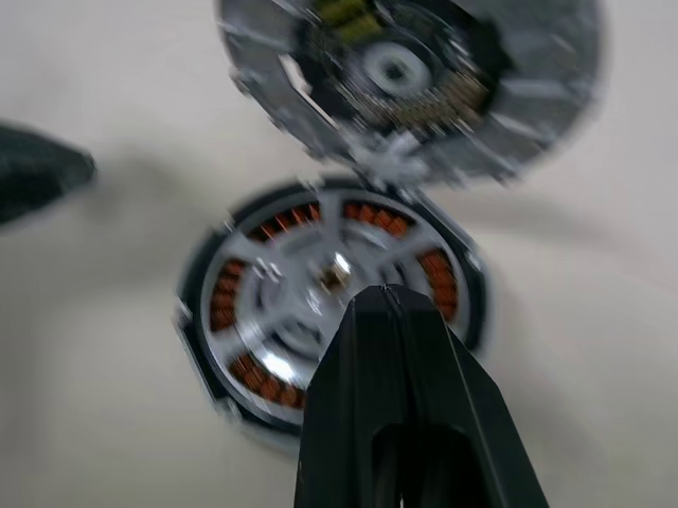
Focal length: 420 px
<question>Could you estimate how far the spot at pixel (474,331) is from the camera in centimeters? Leave out the unit.</question>
<answer>12</answer>
<question>Tell me how far into the scene the spot at pixel (284,230) sits, measured from the camera. Give it in centimeters. Leave out the unit.</question>
<answer>13</answer>
<question>depth from camera for the spot at pixel (279,309)
Give it in centimeters. Leave out the unit.</question>
<answer>13</answer>
<question>I'd like the distance from the camera to the spot at pixel (354,222). Give it in centimeters. Leave out the unit.</question>
<answer>14</answer>
<question>For this image, is the camera closer to the spot at pixel (342,58) or not, when compared with the spot at pixel (546,38)? Yes or no?</question>
<answer>No</answer>
<question>How far away from the viewer does the spot at pixel (598,72) sit in centimeters? Leave out the unit.</question>
<answer>8</answer>
